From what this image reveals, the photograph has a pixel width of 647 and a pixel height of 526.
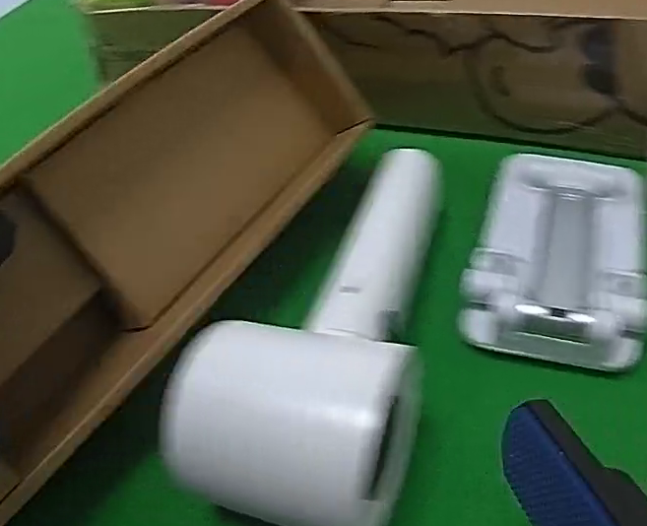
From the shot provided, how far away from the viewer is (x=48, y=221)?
18.0cm

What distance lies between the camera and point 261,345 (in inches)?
6.25

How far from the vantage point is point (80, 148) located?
0.608ft

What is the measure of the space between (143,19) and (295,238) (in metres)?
0.15

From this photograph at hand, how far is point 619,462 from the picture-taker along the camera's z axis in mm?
173

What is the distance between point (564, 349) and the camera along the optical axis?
0.19 m

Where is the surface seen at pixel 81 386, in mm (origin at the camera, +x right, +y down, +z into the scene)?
(-79, 42, 187)

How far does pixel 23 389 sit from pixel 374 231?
0.13 meters

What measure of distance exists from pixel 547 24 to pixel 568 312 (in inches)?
4.77

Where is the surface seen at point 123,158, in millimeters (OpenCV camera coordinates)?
(-68, -36, 197)

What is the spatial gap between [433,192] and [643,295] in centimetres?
9.3

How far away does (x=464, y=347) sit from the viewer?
0.22 m

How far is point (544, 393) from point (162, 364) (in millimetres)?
143

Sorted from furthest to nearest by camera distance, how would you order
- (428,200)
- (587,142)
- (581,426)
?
1. (587,142)
2. (428,200)
3. (581,426)

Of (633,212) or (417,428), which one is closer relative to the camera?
(417,428)

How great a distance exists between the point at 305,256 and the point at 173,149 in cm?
7.8

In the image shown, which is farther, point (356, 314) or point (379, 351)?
point (356, 314)

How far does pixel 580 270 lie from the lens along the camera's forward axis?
0.21 m

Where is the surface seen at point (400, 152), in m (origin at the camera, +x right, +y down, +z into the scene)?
(0.032, -0.045, 0.246)

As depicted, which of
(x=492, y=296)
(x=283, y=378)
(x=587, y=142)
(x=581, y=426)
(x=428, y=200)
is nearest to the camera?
(x=283, y=378)

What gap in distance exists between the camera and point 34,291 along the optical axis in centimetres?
17.8

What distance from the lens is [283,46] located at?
9.53 inches
